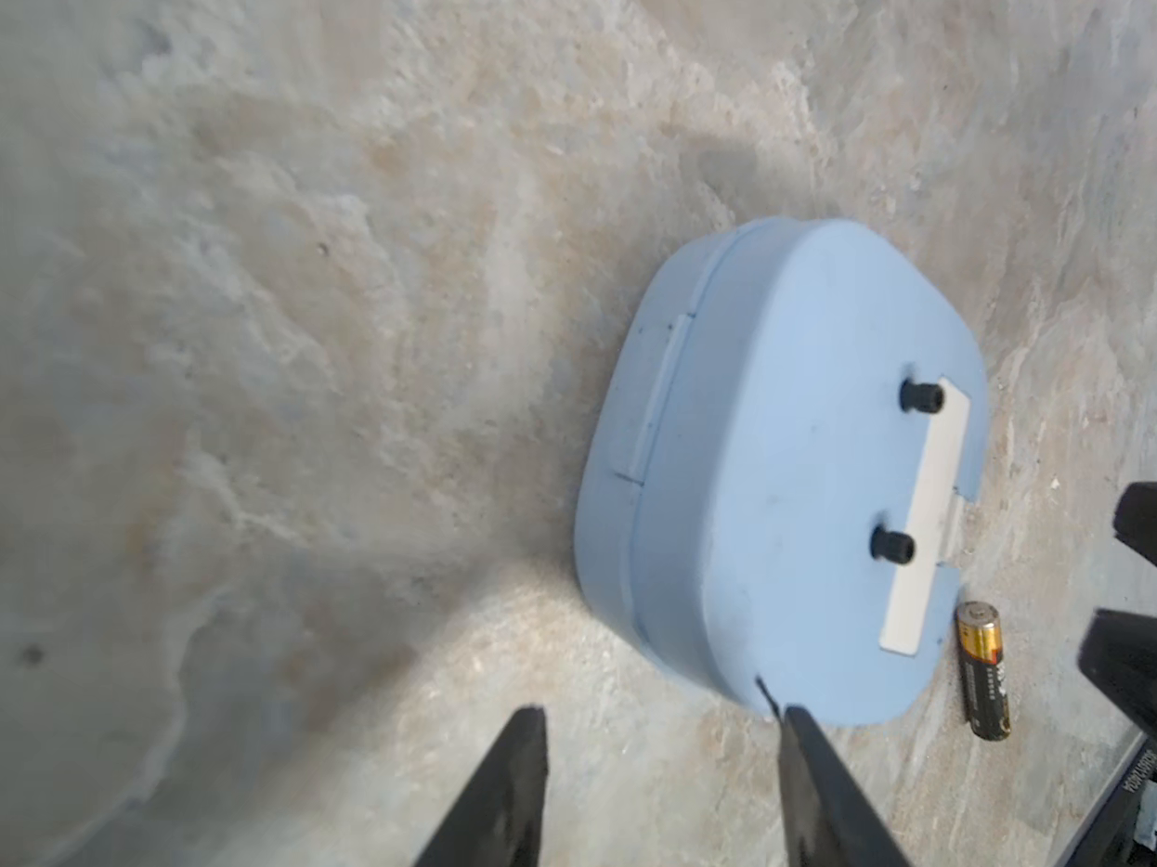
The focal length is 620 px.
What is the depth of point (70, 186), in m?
0.079
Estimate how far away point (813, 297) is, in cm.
11.0
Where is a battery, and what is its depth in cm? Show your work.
Pixel: (977, 616)
Endpoints: (974, 601), (989, 740)
Span in the image = √((989 - 974)² + (740 - 601)²) = 140 px
Physical span ≈ 5.1 cm
Distance = focal length · physical span / span in the image = 620 · 5.1 / 140 = 22.6 cm
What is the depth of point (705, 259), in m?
0.117
